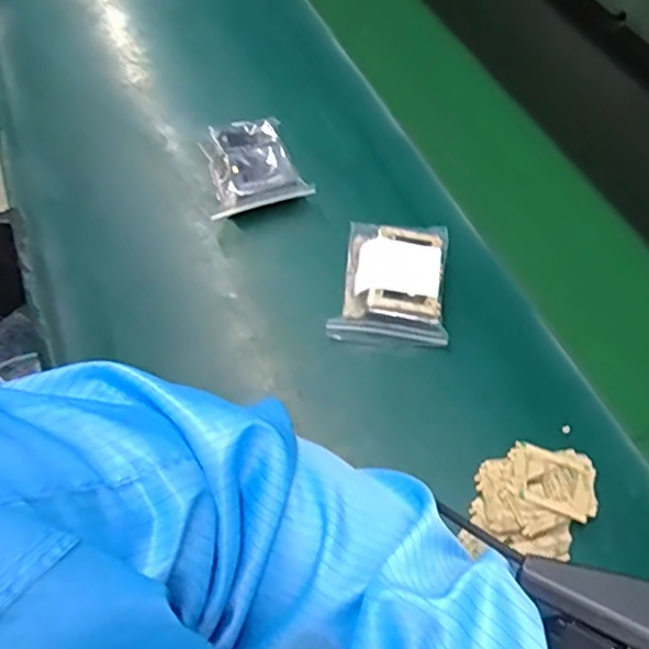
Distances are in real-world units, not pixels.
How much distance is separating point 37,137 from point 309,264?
295mm

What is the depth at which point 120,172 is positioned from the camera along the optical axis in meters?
0.591

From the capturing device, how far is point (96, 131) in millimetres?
622

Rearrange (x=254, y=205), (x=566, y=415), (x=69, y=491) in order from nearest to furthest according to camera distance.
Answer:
(x=69, y=491) < (x=566, y=415) < (x=254, y=205)

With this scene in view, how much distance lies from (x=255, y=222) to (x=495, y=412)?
26.9cm

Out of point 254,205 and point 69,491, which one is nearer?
point 69,491

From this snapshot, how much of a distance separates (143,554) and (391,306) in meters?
0.255

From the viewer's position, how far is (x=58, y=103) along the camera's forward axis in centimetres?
63.8

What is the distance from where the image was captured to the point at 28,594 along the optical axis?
208 mm

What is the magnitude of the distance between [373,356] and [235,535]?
0.667 feet

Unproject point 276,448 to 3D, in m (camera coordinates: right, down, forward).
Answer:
(-0.022, 0.061, 0.326)

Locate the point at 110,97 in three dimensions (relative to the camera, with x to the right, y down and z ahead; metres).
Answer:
(-0.214, -0.232, 0.660)

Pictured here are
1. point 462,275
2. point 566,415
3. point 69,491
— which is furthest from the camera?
point 462,275

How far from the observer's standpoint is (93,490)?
261 millimetres

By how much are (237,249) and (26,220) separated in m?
0.181

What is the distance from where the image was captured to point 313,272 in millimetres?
530

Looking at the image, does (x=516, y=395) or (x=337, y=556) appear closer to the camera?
(x=337, y=556)

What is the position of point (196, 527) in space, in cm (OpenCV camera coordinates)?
(-5.3, 8.7, 28.9)

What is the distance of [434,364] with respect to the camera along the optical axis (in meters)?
0.476

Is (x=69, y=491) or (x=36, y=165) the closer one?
(x=69, y=491)

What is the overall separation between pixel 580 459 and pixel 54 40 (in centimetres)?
67.8

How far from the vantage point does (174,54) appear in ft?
2.406

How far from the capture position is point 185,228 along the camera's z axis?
56.1cm
